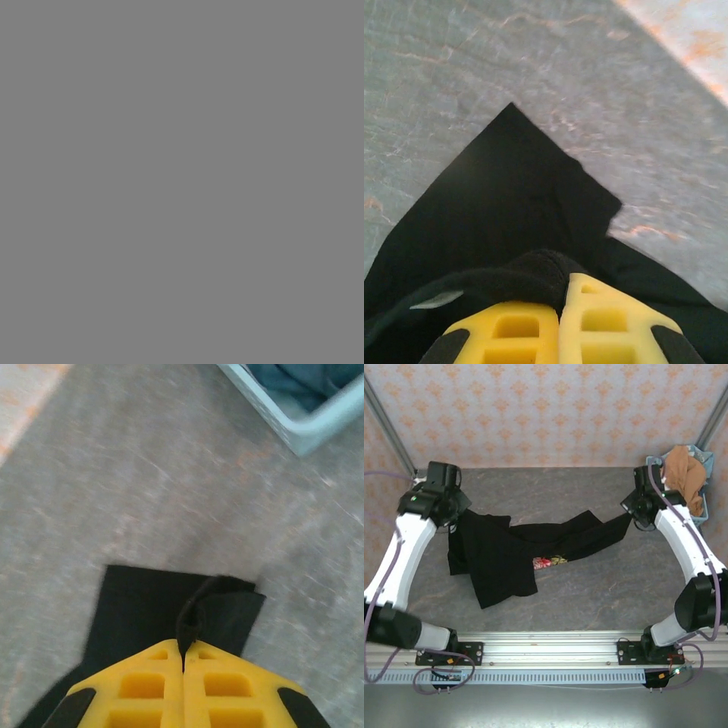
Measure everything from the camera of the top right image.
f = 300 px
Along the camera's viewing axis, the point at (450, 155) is 343 millimetres out.
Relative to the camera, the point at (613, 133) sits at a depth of 411 millimetres.
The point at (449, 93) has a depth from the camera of 354 millimetres.
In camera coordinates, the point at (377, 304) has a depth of 297 millimetres.
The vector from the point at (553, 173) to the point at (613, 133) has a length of 108 millimetres.
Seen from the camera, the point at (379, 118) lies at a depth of 327 millimetres.
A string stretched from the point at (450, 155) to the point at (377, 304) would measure 167 millimetres.
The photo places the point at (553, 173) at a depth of 374 millimetres.
